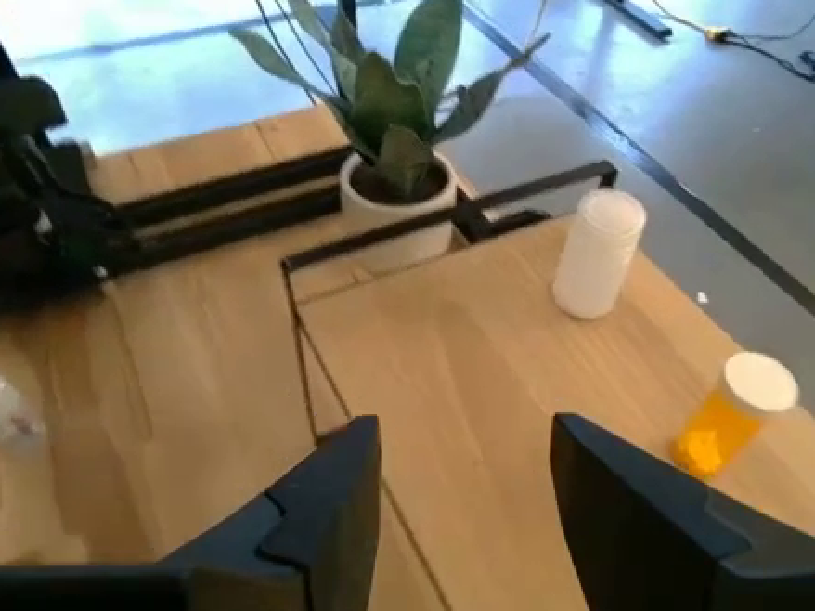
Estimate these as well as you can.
Horizontally in the photo, is the path from the white bottle at pixel [611, 214] to the orange-yellow bottle at pixel [754, 392] to the right or to the left?
=> right
Considering only width, is the white bottle at pixel [611, 214] narrow enough to pass between fingers opened to 0.01 m? True or false?
=> false
Starting at the orange-yellow bottle at pixel [754, 392] in the picture, would you move down or up to reach the white bottle at pixel [611, 214]?
=> up
